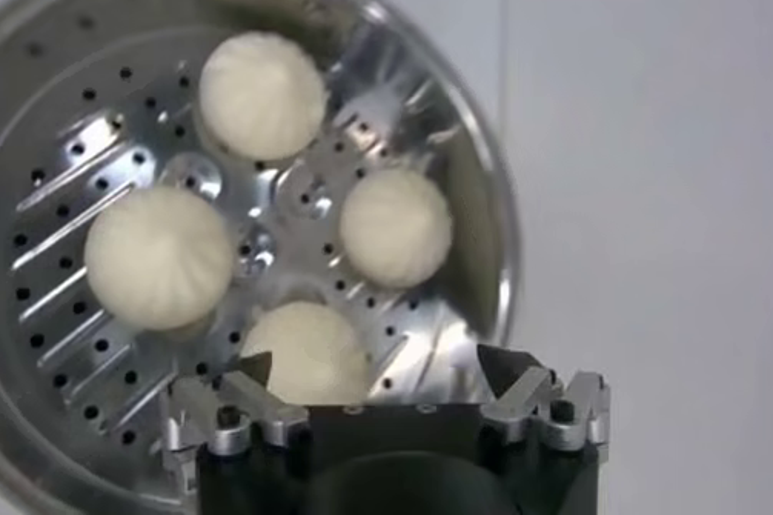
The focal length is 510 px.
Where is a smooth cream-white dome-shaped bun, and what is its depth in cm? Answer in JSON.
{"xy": [157, 248], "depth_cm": 23.9}
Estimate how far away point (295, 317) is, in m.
0.259
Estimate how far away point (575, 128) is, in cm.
50.2
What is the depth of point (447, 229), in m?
0.314
